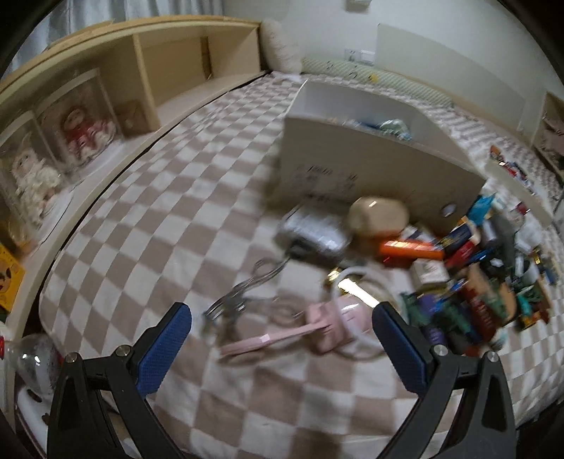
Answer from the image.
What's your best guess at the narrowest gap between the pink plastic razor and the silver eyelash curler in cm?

1.8

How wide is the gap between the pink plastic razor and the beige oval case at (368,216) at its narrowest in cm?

7.0

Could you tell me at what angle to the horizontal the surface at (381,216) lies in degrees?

45

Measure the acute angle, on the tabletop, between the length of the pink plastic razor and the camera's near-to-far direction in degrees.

80

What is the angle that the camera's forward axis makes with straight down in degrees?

42

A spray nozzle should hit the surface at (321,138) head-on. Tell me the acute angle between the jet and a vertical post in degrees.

89

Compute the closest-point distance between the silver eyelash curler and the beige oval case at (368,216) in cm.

7.0

